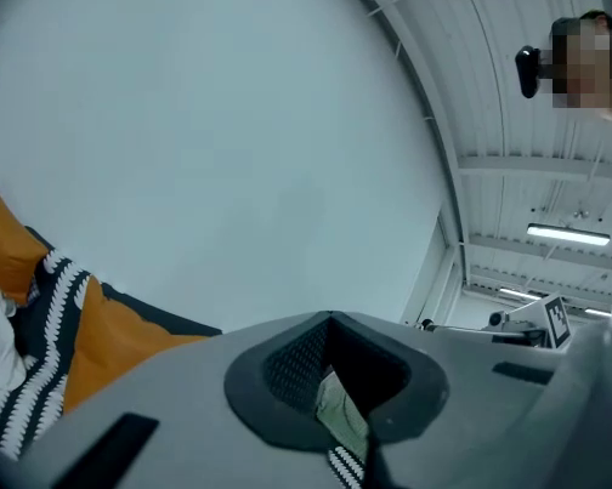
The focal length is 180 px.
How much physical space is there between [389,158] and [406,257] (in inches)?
33.50

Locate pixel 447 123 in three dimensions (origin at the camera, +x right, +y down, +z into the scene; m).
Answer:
(1.257, -1.080, 1.144)

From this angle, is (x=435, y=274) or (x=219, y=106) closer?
(x=219, y=106)

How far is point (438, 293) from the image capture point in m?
2.657

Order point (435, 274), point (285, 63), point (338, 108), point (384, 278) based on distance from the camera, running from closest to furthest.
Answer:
point (285, 63) → point (338, 108) → point (384, 278) → point (435, 274)

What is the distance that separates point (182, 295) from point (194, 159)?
1.442 ft

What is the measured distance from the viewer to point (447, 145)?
133.7 cm

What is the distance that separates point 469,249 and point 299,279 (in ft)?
12.292

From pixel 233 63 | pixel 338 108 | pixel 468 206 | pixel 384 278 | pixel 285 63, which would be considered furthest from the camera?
pixel 468 206

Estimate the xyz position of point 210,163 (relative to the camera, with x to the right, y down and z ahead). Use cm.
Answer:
(-31.5, -25.5, 53.4)

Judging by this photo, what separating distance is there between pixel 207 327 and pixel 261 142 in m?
0.693

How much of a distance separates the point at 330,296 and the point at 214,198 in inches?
28.71

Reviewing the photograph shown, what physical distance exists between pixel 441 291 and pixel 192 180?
355.6cm

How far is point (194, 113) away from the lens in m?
0.461

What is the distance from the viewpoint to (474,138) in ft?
4.062

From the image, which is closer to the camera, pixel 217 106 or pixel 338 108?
pixel 217 106

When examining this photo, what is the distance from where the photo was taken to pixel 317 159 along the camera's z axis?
75.3 cm

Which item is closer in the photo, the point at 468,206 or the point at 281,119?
the point at 281,119

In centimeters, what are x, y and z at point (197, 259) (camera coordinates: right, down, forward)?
(-35.7, 5.3, 57.2)

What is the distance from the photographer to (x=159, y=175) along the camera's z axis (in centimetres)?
45.8

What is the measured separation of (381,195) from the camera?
1.071 meters

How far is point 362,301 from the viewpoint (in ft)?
3.784

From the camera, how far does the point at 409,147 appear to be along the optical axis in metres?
1.193
